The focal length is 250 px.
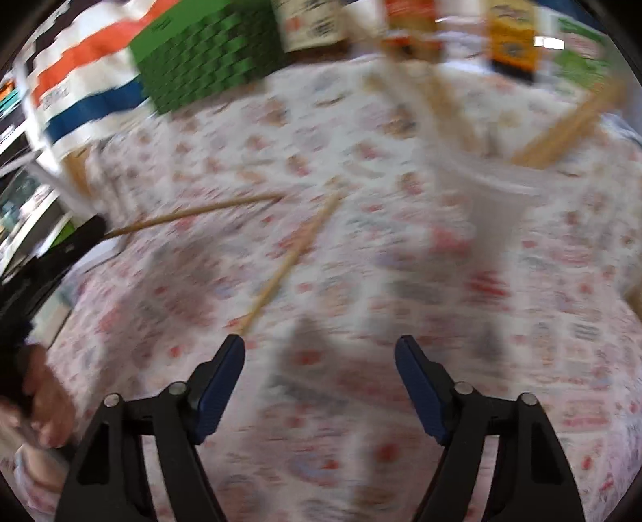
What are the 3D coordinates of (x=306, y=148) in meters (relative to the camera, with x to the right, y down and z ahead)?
(-0.017, -0.127, 0.262)

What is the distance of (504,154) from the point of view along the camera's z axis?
6.74 inches

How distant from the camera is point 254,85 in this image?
8.27 inches

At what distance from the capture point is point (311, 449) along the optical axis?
116mm

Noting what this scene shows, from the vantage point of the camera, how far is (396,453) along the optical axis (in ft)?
0.350

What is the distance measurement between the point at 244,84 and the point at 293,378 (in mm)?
263

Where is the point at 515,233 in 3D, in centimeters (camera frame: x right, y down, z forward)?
(14.8, -2.3, 14.7)

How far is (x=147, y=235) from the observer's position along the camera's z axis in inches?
11.97

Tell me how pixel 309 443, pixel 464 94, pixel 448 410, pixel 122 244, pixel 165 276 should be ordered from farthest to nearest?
1. pixel 122 244
2. pixel 165 276
3. pixel 464 94
4. pixel 309 443
5. pixel 448 410

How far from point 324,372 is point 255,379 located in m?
0.048

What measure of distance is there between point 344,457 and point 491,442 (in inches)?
3.69

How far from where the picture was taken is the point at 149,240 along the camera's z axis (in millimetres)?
293

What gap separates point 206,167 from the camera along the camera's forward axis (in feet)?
1.061

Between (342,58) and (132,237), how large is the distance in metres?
0.398

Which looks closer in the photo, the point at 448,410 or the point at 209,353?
the point at 448,410

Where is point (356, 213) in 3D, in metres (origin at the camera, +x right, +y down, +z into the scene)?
(0.036, -0.049, 0.251)

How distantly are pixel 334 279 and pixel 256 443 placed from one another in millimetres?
136

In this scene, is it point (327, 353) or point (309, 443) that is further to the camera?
point (327, 353)

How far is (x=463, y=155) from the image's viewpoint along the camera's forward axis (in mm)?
121

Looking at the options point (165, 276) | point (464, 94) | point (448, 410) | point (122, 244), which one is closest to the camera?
point (448, 410)

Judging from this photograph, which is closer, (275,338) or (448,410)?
(448,410)

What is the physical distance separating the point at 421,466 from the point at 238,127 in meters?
0.359

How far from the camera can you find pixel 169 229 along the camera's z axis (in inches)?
11.71
